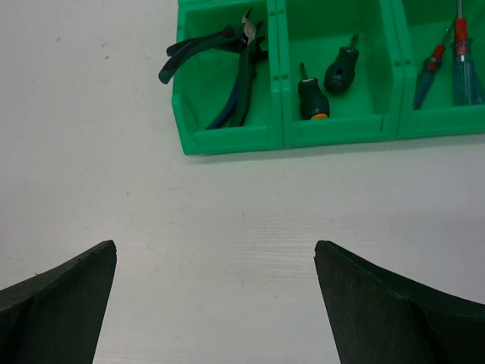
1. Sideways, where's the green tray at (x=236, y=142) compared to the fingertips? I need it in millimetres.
Right 25 millimetres.
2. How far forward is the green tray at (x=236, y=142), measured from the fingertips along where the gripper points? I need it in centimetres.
About 22.4 centimetres.
